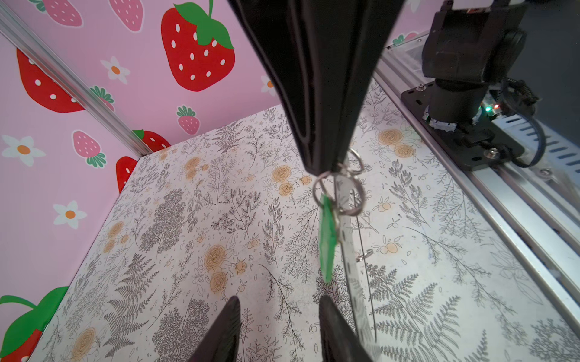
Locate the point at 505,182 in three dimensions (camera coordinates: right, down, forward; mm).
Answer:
(285, -10, 258)

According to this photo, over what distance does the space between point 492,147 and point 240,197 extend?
1.274 feet

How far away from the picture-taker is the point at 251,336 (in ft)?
0.81

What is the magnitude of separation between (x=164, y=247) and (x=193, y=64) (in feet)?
1.42

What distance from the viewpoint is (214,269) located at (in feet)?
1.05

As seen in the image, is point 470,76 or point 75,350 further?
point 75,350

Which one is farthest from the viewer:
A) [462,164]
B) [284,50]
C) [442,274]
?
[462,164]

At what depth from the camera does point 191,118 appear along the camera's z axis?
63.7cm

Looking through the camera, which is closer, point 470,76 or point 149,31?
point 470,76

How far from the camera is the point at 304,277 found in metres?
0.27

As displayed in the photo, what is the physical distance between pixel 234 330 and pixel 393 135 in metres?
0.38

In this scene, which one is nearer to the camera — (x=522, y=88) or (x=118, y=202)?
(x=522, y=88)

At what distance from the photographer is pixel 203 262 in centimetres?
33.4

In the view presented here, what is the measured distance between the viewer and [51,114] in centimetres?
48.5

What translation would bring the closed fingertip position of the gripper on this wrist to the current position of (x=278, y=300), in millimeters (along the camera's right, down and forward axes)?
(-4, 82, 167)

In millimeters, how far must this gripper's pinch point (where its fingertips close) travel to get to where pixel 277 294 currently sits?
188

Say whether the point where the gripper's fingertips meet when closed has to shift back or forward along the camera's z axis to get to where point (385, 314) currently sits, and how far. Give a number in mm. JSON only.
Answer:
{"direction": "forward", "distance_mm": 123}

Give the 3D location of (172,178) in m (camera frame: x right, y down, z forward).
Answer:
(-0.278, -0.029, 0.515)

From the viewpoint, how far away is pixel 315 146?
0.07 metres

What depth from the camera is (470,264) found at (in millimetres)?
218

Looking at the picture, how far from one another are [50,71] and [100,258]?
45.1 cm

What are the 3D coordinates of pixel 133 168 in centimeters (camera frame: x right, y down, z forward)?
(-48.1, -6.7, 65.9)

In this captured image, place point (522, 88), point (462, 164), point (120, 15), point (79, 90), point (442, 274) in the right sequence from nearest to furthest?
point (442, 274) → point (462, 164) → point (522, 88) → point (120, 15) → point (79, 90)

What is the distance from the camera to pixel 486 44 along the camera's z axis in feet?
0.71

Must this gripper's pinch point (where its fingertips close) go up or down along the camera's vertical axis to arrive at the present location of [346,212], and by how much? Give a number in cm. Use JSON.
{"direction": "up", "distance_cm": 4.2}

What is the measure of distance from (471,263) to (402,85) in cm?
34.7
